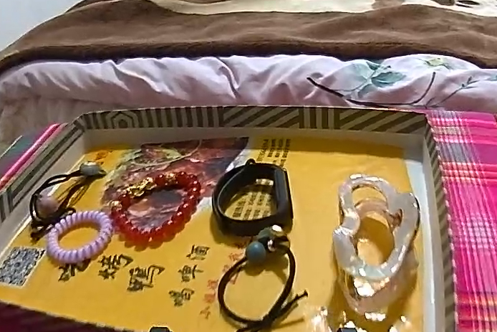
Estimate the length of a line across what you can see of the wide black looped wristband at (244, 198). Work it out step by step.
Real size ≈ 5.3 cm
Endpoints: (212, 204), (289, 191)
Apparent size = √((289 - 212)² + (204 - 191)²) = 78 px
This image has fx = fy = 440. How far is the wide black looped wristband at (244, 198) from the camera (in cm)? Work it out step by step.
Depth = focal length · real size / apparent size = 440 · 5.3 / 78 = 29.9 cm
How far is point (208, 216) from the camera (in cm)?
31.1
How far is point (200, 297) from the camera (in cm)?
25.7
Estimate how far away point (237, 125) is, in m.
0.38
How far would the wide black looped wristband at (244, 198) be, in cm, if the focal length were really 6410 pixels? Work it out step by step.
Depth = focal length · real size / apparent size = 6410 · 5.3 / 78 = 435.6 cm
